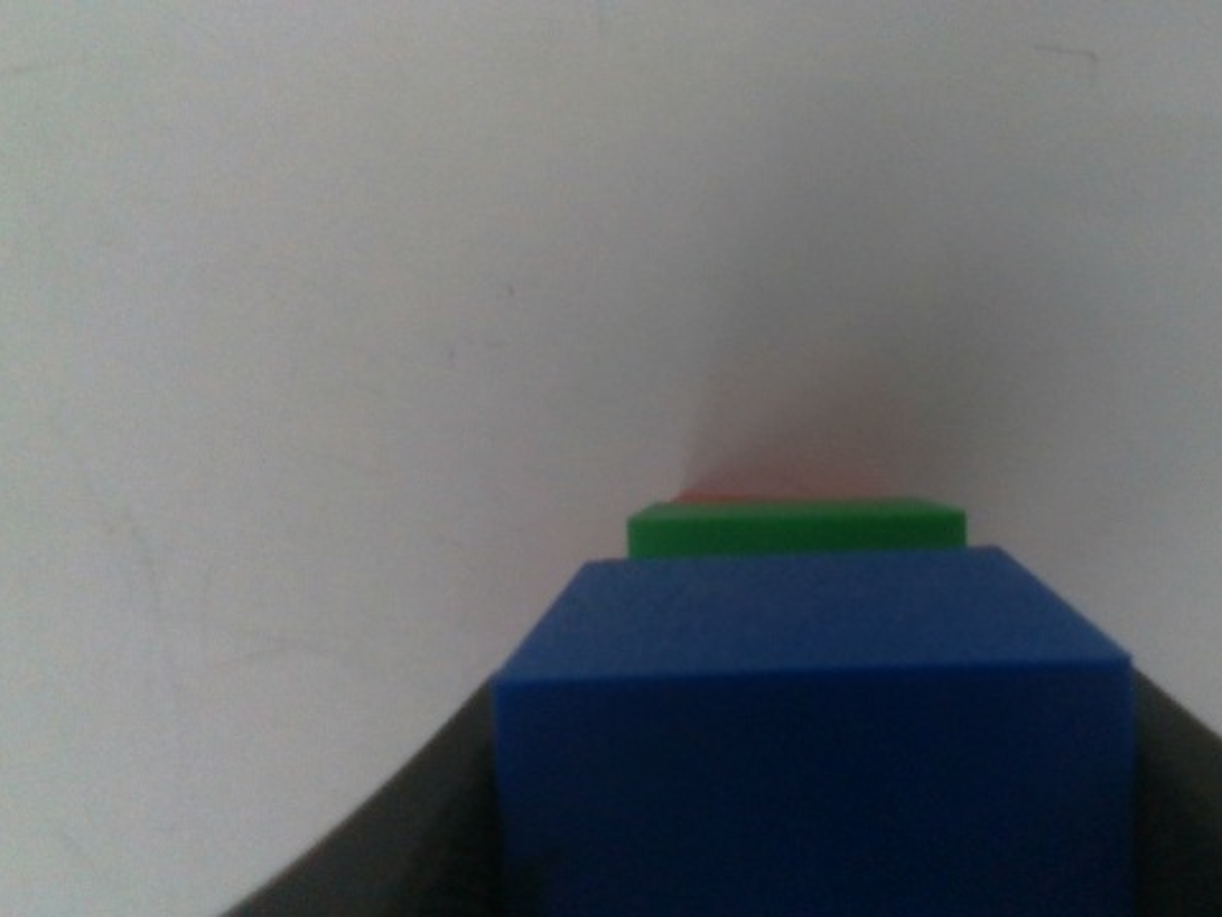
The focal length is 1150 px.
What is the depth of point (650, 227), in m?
0.268
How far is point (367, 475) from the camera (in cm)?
26.4
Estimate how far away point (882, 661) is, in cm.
11.0
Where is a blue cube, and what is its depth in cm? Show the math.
Pixel: (815, 734)
Opposite edges: (495, 732), (1134, 732)
Size in the image = 1134 - 495 = 639 px
Physical size ≈ 5.5 cm
Depth = focal length * physical size / size in the image = 1150 * 5.5 / 639 = 9.9 cm
